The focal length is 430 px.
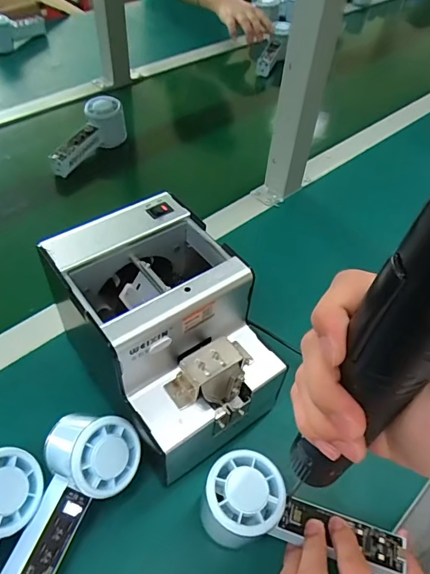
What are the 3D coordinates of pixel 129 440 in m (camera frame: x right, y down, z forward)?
(-0.068, 0.121, 0.341)

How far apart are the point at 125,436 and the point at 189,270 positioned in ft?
0.543

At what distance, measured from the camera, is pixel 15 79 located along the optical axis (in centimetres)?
88.8

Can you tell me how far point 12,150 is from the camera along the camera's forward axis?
2.263ft

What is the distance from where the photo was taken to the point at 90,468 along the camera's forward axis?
0.315m

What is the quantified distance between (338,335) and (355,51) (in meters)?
1.417

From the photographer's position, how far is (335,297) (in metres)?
0.197

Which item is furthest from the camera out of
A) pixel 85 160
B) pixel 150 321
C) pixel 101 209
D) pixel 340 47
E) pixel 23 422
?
pixel 340 47

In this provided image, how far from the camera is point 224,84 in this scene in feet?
3.506

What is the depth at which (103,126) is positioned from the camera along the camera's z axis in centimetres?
67.8

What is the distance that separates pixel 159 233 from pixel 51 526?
23.5cm

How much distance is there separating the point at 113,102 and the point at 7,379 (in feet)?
1.505

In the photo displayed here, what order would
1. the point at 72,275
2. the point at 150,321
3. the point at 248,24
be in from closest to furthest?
the point at 150,321
the point at 72,275
the point at 248,24

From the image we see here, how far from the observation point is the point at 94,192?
0.735 meters

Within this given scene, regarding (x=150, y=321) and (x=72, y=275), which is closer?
(x=150, y=321)

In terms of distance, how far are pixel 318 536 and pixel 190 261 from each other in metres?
0.250

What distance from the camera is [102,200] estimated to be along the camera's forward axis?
0.754m

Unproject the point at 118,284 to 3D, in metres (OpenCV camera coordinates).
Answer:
(-0.084, -0.002, 0.379)

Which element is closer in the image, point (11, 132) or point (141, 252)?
point (141, 252)

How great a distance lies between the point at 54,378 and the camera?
43.1cm

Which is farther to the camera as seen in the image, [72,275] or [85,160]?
[85,160]

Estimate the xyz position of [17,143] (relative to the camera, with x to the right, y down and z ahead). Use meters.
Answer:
(-0.319, -0.231, 0.700)

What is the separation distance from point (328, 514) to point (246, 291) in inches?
7.05
